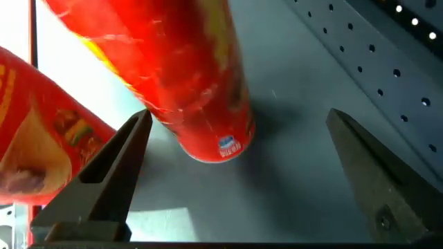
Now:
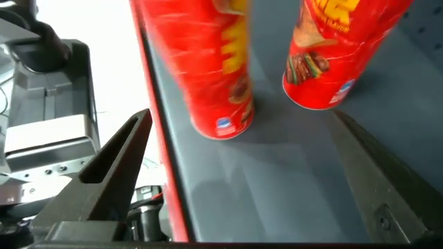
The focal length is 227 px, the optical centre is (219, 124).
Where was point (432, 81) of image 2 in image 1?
[369, 114]
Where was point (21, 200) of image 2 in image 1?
out of view
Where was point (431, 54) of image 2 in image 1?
[365, 81]
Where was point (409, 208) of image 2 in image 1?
on the gripper
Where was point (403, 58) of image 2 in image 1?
[336, 85]
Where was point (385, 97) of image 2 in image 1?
[313, 138]
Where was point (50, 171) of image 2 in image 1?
out of view
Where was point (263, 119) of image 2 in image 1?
[161, 177]
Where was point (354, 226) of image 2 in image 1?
out of view
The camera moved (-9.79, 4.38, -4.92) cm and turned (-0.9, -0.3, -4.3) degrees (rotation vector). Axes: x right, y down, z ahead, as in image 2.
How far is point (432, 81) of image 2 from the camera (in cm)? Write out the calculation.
In image 1: (369, 114)
Lens distortion: small
Corrected for the turn = (369, 114) rotated by (0.9, 0.3, 4.3) degrees = (371, 122)
Disparity in x = 371 - 432 = -61 px
Pixels from centre = 371 - 219 = 152 px
Depth = (focal length * move right - pixels from centre * move ahead) / disparity = (227 * (-9.79) - 152 * (-4.92)) / (-61) = (-2222.33 - (-747.84)) / (-61) = -1474.49 / (-61) = 24.2 cm
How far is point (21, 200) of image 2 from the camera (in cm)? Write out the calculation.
In image 1: out of view, so can't triangulate
Estimated depth ≈ 38.3 cm
